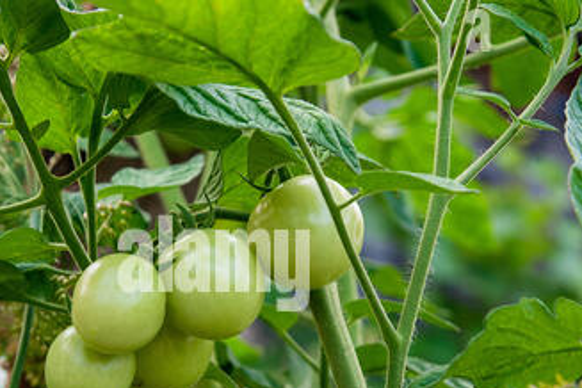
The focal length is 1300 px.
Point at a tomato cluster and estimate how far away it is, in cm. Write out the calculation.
Pixel: (187, 301)
Edges: (48, 387), (355, 205)
Size in the image = sqrt((355 - 48)^2 + (387 - 205)^2) = 357 px
Actual size: about 17.8 cm
Distance from the camera = focal length * actual size / size in the image = 1300 * 17.8 / 357 = 64.8 cm
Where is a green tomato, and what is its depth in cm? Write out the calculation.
Pixel: (310, 218)
Edges: (285, 182), (324, 285)
Size in the image = sqrt((324 - 285)^2 + (285 - 182)^2) = 110 px
Actual size: about 5.6 cm
Distance from the camera = focal length * actual size / size in the image = 1300 * 5.6 / 110 = 66.2 cm
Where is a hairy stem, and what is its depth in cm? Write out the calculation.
Pixel: (335, 216)
Edges: (260, 82), (396, 342)
Size in the image = sqrt((396 - 260)^2 + (342 - 82)^2) = 293 px
Actual size: about 15.0 cm
Distance from the camera = focal length * actual size / size in the image = 1300 * 15.0 / 293 = 66.6 cm
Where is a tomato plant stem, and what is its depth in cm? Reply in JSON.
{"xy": [440, 212], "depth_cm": 70.0}
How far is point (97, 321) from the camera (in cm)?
63.3
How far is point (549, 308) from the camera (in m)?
0.682
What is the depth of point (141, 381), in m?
0.692
